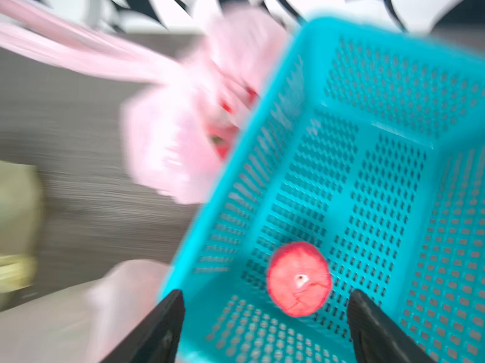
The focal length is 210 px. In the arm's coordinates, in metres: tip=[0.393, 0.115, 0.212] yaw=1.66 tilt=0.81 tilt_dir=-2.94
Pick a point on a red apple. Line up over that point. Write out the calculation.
Red apple: at (298, 279)
Going straight down, the gripper lands at: (288, 276)
Error right in the image ~ 0.010 m
Error up in the image ~ -0.003 m
Image right, in the arm's axes = (cos(yaw), sin(yaw)) = (cos(1.66), sin(1.66)) = (-0.089, 0.996)
Image up, in the arm's axes = (-sin(yaw), cos(yaw)) = (-0.996, -0.089)
Move = error right * image right + error up * image up = 0.010 * (-0.089, 0.996) + (-0.003) * (-0.996, -0.089) = (0.002, 0.010) m
New position = tip + move = (0.393, 0.115) + (0.002, 0.010) = (0.395, 0.125) m
Length of the move = sqrt(0.002**2 + 0.010**2) = 0.010 m
Already lined up (within 0.02 m)? 0.010 < 0.02, so yes
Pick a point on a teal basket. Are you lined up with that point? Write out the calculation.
Teal basket: at (468, 158)
Going straight down, the gripper lands at: (288, 276)
Error right in the image ~ 0.220 m
Error up in the image ~ 0.124 m
Image right, in the arm's axes = (cos(yaw), sin(yaw)) = (cos(1.66), sin(1.66)) = (-0.089, 0.996)
Image up, in the arm's axes = (-sin(yaw), cos(yaw)) = (-0.996, -0.089)
Move = error right * image right + error up * image up = 0.220 * (-0.089, 0.996) + 0.124 * (-0.996, -0.089) = (-0.143, 0.208) m
New position = tip + move = (0.393, 0.115) + (-0.143, 0.208) = (0.250, 0.323) m
Length of the move = sqrt((-0.143)**2 + 0.208**2) = 0.252 m
Lined up (within 0.02 m)? 0.252 >= 0.02, so no
